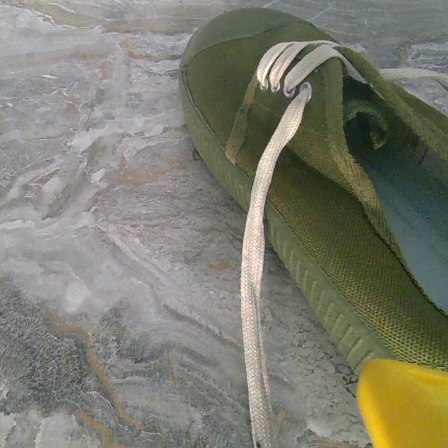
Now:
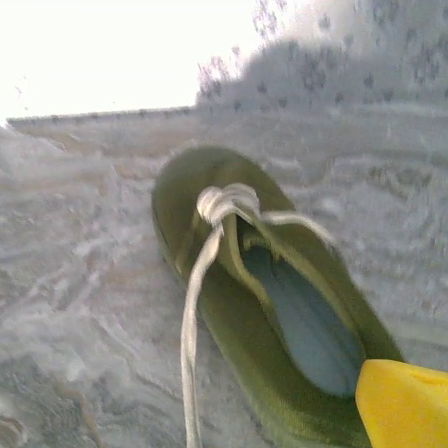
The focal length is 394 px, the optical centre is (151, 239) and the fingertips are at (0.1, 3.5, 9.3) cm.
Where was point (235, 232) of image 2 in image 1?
[338, 93]
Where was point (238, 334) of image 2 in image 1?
[335, 248]
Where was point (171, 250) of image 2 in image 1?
[217, 134]
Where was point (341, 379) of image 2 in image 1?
out of view
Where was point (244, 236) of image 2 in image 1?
[347, 102]
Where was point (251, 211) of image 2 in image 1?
[364, 65]
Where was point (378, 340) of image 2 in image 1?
out of view
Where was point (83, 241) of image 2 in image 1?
[81, 131]
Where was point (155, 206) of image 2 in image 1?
[187, 81]
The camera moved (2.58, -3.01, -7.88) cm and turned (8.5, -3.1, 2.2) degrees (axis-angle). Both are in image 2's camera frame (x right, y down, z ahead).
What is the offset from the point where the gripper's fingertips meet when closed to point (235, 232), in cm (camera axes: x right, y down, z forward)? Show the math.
In image 1: (338, 93)
Lens distortion: small
Corrected for the turn = (338, 93) rotated by (-8.5, 3.1, -2.2) degrees = (351, 146)
Parallax in x = 351 - 235 = 116 px
Pixels from centre = 351 - 151 = 200 px
Depth = (focal length * move right - pixels from centre * move ahead) / parallax = (394 * 2.58 - 200 * (-7.88)) / 116 = (1016.52 - (-1576)) / 116 = 2592.52 / 116 = 22.3 cm
Right of the camera = (x - centre x) * depth / focal length = (235 - 151) * 22.3 / 394 = 4.8 cm
Down from the camera = (y - centre y) * depth / focal length = (232 - 239) * 22.3 / 394 = -0.4 cm
From the fingertips = (right, down, depth) - fingertips = (4.8, -0.4, 22.3) - (0.1, 3.5, 9.3) = (4.7, -3.9, 13.0) cm
If I closed now, would that point be between the fingertips? no
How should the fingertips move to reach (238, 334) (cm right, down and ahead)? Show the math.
In image 1: (335, 248)
Lens distortion: small
Corrected for the turn = (335, 248) rotated by (-8.5, 3.1, -2.2) degrees = (366, 300)
Parallax in x = 366 - 238 = 128 px
Pixels from centre = 366 - 151 = 215 px
Depth = (focal length * move right - pixels from centre * move ahead) / parallax = (394 * 2.58 - 215 * (-7.88)) / 128 = (1016.52 - (-1694.2)) / 128 = 2710.72 / 128 = 21.2 cm
Right of the camera = (x - centre x) * depth / focal length = (238 - 151) * 21.2 / 394 = 4.7 cm
Down from the camera = (y - centre y) * depth / focal length = (334 - 239) * 21.2 / 394 = 5.1 cm
From the fingertips = (right, down, depth) - fingertips = (4.7, 5.1, 21.2) - (0.1, 3.5, 9.3) = (4.6, 1.6, 11.9) cm
If I closed now, would that point be between the fingertips? no
